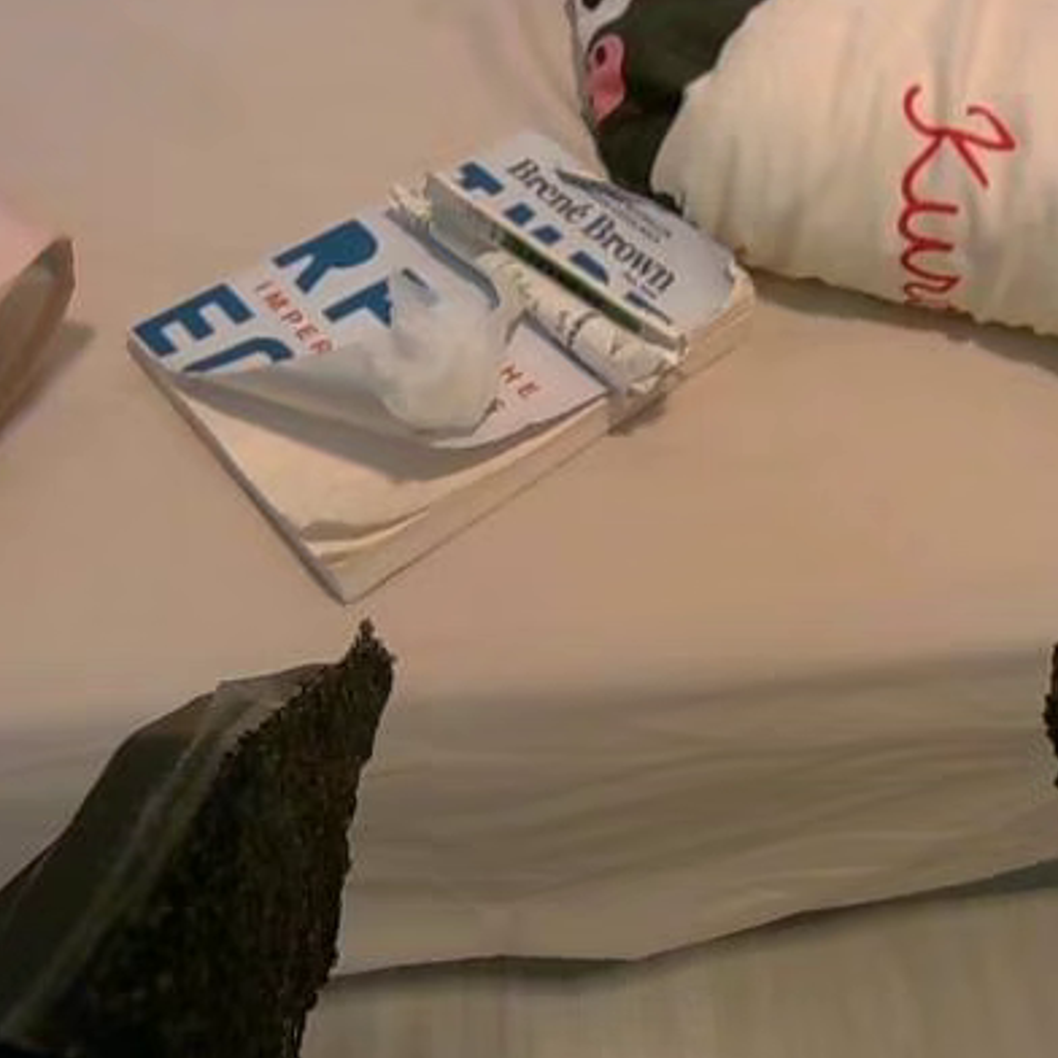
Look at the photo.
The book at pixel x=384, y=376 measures 0.197 m across.
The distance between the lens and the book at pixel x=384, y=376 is 0.397 m.
